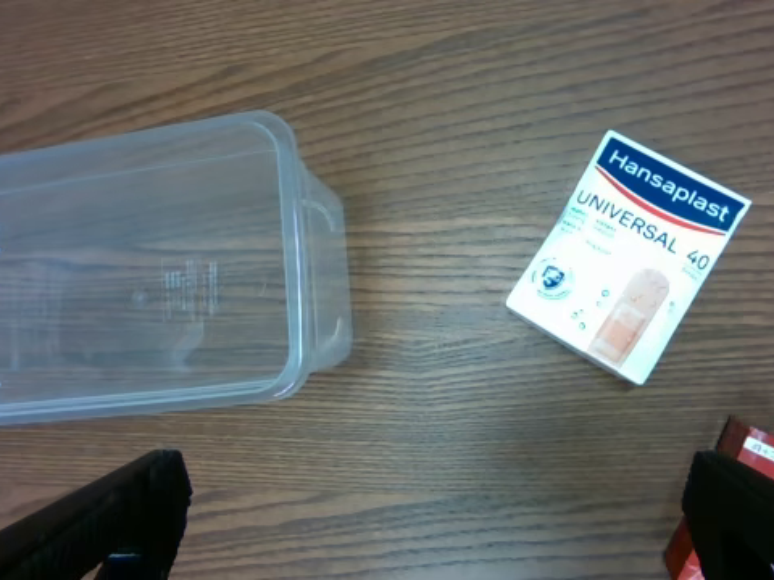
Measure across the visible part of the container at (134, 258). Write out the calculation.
True size ≈ 13.6 cm
Edge pixels: (115, 137), (138, 411)
Size in pixels = sqrt((138 - 115)^2 + (411 - 137)^2) = 275 px
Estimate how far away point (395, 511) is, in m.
0.309
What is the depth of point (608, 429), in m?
0.291
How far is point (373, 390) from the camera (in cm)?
31.9
